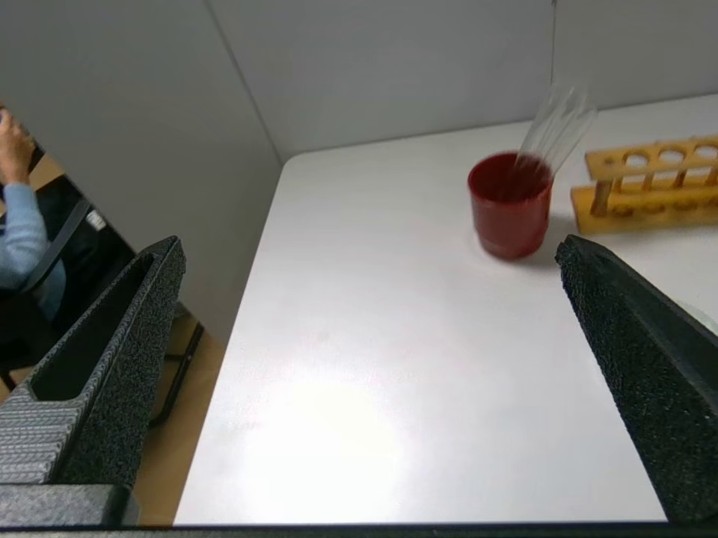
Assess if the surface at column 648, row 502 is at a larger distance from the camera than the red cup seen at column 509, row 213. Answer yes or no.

No

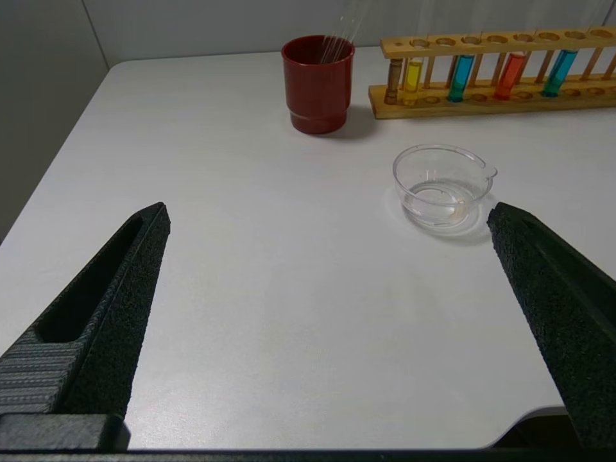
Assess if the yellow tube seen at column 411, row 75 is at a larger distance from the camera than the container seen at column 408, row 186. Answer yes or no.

Yes

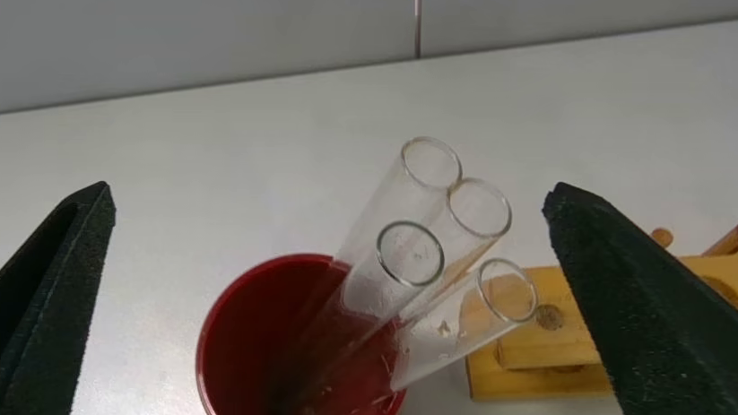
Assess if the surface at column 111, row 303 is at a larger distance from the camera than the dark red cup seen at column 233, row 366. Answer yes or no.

Yes

